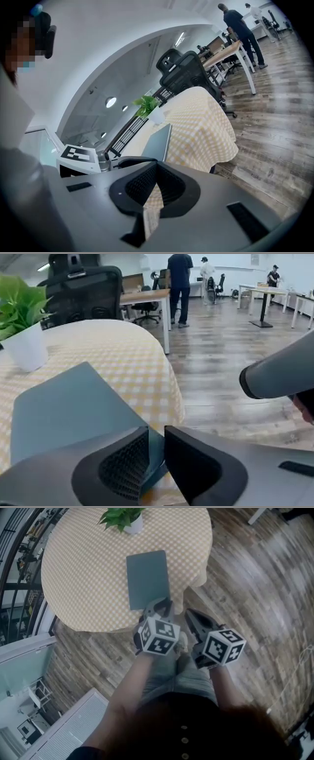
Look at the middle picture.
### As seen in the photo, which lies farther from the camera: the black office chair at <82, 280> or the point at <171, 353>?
The point at <171, 353>.

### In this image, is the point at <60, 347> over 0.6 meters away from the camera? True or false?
False.

